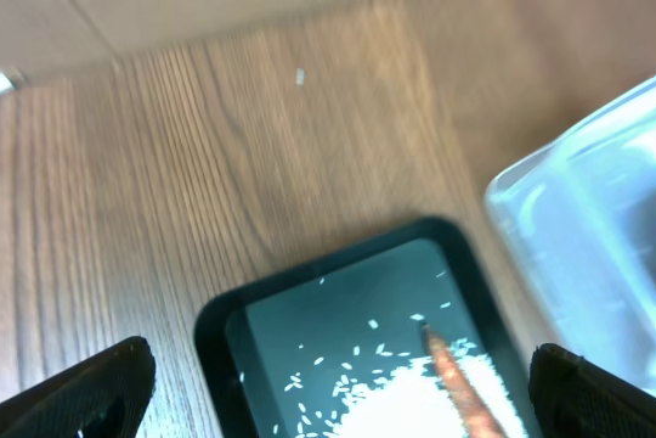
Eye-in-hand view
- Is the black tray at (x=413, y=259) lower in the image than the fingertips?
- no
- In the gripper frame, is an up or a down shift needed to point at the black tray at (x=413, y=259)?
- down
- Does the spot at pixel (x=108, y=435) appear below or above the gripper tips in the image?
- below
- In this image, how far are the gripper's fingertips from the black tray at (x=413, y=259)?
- roughly 203 millimetres
